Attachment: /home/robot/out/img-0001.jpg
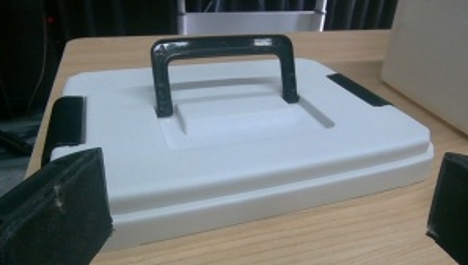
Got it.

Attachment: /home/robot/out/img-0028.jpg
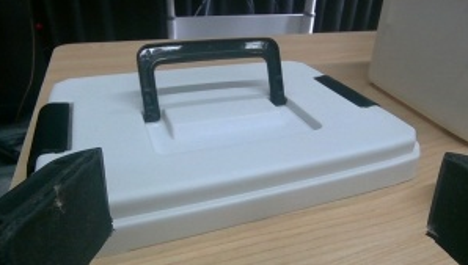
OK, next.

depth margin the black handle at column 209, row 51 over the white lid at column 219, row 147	4.2 cm
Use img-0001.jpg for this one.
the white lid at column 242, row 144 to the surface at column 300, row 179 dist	3.9 cm
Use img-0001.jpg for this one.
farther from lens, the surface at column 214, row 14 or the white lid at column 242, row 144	the surface at column 214, row 14
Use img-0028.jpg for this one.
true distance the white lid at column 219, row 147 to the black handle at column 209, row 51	7.8 cm
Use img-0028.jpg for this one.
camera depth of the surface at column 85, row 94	26.1 cm
